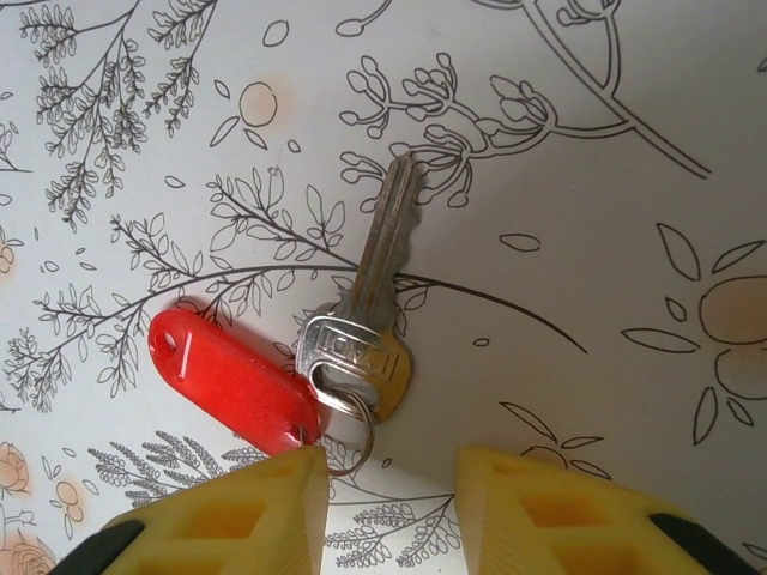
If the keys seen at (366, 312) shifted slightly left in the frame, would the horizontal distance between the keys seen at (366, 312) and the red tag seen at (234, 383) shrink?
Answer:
yes
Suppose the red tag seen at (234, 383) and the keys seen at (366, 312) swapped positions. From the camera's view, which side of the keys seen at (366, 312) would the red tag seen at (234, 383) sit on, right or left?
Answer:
right
